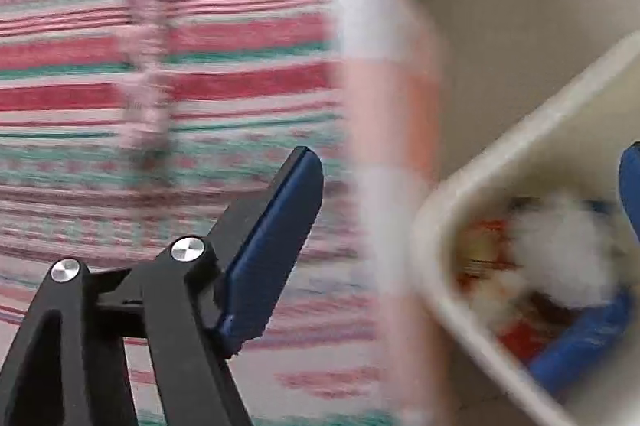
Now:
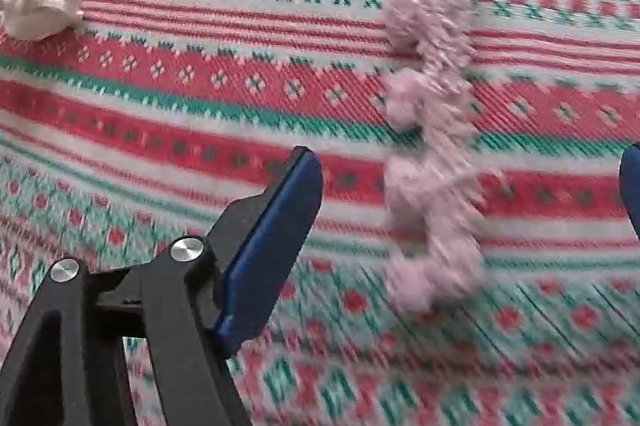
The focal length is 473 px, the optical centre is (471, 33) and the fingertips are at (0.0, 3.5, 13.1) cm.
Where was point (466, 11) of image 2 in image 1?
out of view
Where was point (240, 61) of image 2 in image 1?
[52, 42]
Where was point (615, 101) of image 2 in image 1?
[254, 27]
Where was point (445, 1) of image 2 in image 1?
out of view
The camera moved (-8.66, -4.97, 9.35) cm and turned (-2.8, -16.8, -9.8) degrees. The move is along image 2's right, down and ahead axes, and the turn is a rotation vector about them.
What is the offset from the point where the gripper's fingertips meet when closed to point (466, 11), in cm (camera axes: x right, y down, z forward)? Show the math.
Match in image 1: out of view, so can't triangulate
Depth by eye ≈ 15.3 cm
Right of the camera = (x − centre x) × depth ÷ focal length = (466 − 471) × 15.3 ÷ 473 = -0.2 cm
Down from the camera = (y − centre y) × depth ÷ focal length = (11 − 33) × 15.3 ÷ 473 = -0.7 cm
From the fingertips = (right, down, depth) − fingertips = (-0.2, -0.7, 15.3) − (0.0, 3.5, 13.1) = (-0.2, -4.2, 2.2) cm
Is that point where the fingertips would close? no
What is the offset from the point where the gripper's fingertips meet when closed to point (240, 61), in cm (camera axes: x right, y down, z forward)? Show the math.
Match in image 1: (52, 42)
Lens distortion: too large to triangulate
Depth by eye ≈ 15.0 cm
Right of the camera ≈ -8.0 cm
Down from the camera ≈ 1.0 cm
From the fingertips = (right, down, depth) − fingertips = (-8.0, 1.0, 15.0) − (0.0, 3.5, 13.1) = (-8.0, -2.5, 1.9) cm
Is that point where the fingertips would close? no
